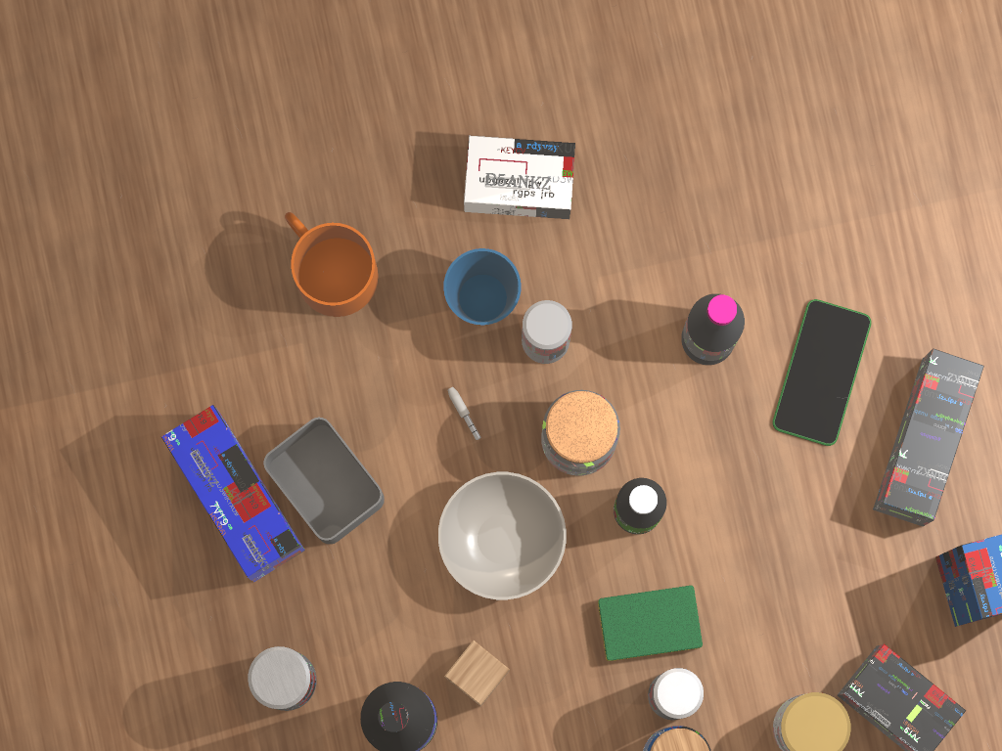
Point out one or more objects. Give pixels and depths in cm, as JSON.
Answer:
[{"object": "jar", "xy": [580, 432], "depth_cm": 335.1}, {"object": "box", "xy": [519, 177], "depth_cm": 345.2}]

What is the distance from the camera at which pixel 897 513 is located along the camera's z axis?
11.253 ft

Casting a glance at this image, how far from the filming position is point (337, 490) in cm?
347.2

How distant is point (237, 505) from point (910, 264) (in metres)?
0.794

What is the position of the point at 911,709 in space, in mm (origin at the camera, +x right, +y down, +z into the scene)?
(440, 358, 3374)

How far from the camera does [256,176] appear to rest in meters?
3.518

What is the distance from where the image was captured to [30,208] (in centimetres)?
351.4

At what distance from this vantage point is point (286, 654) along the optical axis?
333.2 centimetres

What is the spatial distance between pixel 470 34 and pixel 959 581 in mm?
819

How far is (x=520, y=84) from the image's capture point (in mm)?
3530

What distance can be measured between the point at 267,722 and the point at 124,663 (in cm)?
17.0

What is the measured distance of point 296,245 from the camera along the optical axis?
134.60 inches

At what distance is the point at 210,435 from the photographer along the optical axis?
3.388m

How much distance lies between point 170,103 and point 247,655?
624 mm

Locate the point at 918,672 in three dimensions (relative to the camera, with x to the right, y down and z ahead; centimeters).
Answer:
(44.8, 31.9, 337.9)
